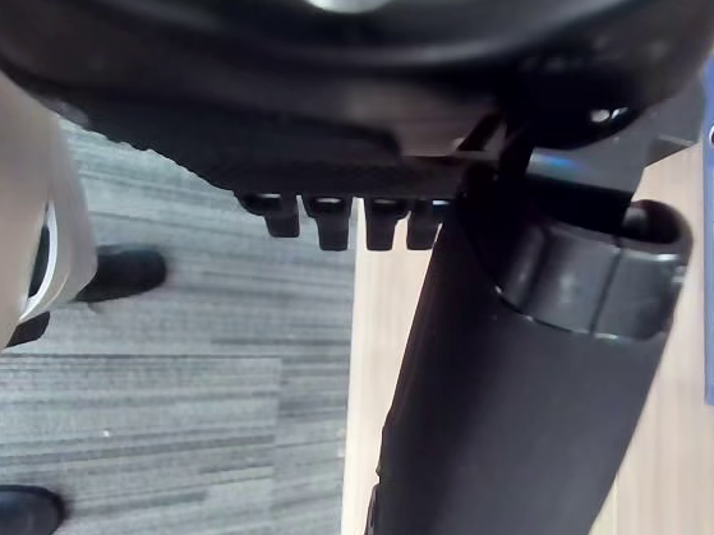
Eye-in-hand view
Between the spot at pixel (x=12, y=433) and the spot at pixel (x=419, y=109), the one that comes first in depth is the spot at pixel (x=419, y=109).
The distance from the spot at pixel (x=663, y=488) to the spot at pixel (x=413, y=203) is 31.2 centimeters.
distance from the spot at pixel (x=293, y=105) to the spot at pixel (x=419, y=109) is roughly 1.6 centimeters
